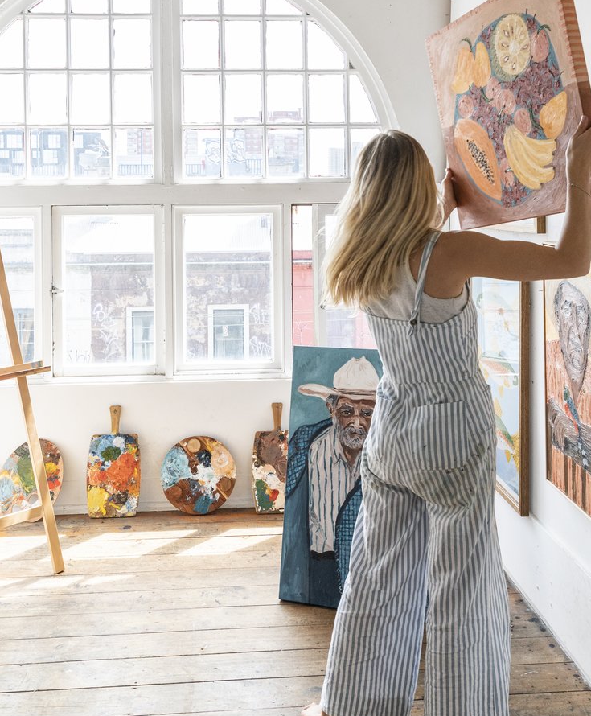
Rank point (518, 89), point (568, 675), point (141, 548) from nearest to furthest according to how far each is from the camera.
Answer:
point (518, 89) < point (568, 675) < point (141, 548)

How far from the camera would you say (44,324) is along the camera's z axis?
4.23 m

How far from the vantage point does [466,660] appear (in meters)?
2.01

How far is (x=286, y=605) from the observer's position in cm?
314

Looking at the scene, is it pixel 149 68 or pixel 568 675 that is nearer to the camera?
pixel 568 675

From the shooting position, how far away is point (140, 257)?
426cm

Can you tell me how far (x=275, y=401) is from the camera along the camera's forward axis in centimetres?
429

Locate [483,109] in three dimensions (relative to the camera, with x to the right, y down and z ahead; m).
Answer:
(0.54, -0.72, 2.33)

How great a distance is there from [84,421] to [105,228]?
1.01m

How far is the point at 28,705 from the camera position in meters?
2.46

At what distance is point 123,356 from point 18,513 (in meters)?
1.13

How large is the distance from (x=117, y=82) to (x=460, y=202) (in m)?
2.40

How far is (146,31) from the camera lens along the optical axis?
420 cm

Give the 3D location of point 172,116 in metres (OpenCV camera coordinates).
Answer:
(-0.64, -1.25, 4.20)

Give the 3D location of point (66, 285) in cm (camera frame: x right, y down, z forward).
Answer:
(-120, -38, 424)

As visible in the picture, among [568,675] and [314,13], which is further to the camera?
[314,13]

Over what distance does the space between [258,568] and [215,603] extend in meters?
0.39

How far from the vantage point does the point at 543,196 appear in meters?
2.13

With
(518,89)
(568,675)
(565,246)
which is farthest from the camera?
(568,675)

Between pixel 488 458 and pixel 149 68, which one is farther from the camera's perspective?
pixel 149 68

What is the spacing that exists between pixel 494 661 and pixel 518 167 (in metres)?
1.30

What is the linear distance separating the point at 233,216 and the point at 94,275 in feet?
2.60

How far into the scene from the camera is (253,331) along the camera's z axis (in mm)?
4351
